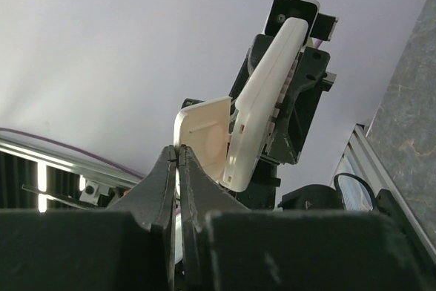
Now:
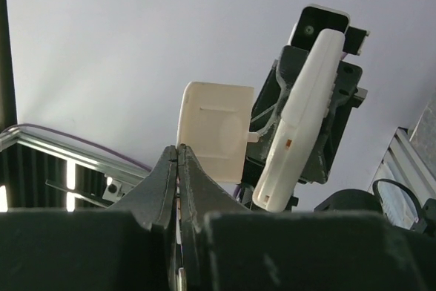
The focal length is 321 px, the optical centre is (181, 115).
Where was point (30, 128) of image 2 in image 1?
[2, 132]
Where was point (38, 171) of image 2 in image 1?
[7, 174]
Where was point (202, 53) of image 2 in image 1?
[175, 57]
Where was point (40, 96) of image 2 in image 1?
[12, 99]
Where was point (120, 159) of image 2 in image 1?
[95, 161]
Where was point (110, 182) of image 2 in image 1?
[85, 184]
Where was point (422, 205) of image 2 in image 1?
[375, 195]
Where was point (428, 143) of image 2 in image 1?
[381, 139]
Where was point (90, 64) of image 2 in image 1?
[63, 67]
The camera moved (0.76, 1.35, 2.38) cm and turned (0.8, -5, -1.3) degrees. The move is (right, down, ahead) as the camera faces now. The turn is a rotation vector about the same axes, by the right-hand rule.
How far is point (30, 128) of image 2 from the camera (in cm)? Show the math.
Match in image 1: (2, 132)
Lens distortion: small
Without the rotation = (2, 132) rotated by (-0.8, 5, 1.3) degrees = (37, 132)
Disparity in x = 37 − 30 = 7 px, too small to triangulate
Estimated depth ≈ 92.5 cm
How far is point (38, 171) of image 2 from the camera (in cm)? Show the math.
Match in image 1: (7, 174)
Lens distortion: small
Without the rotation = (7, 174) rotated by (-0.8, 5, 1.3) degrees = (40, 173)
Disparity in x = 40 − 38 = 2 px, too small to triangulate
Estimated depth ≈ 286.5 cm
